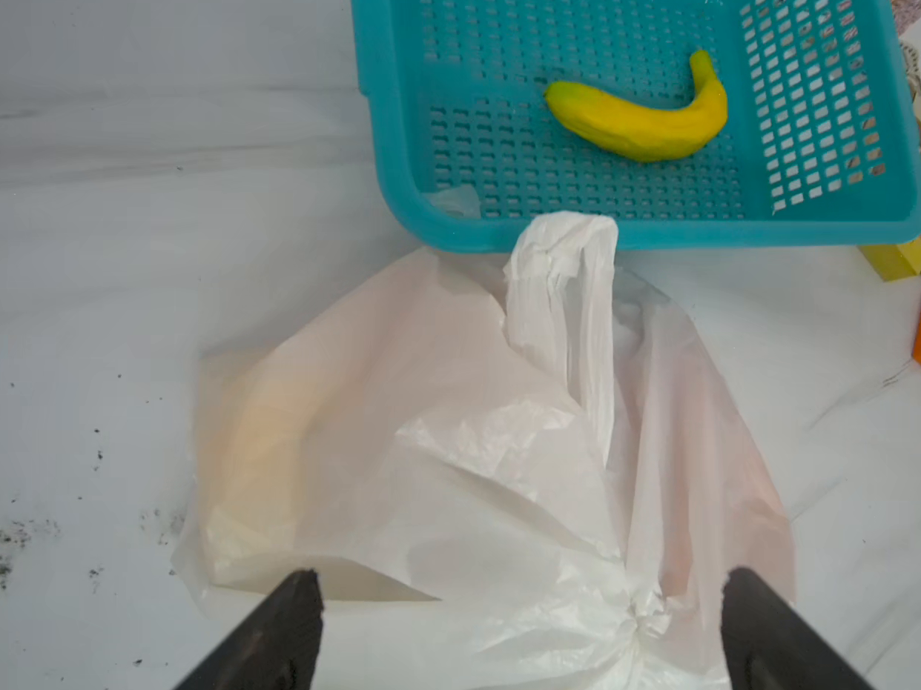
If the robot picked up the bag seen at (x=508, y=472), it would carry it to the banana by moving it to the right in the frame.
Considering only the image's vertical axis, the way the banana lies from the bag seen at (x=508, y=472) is up.
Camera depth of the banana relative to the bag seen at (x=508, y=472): farther.
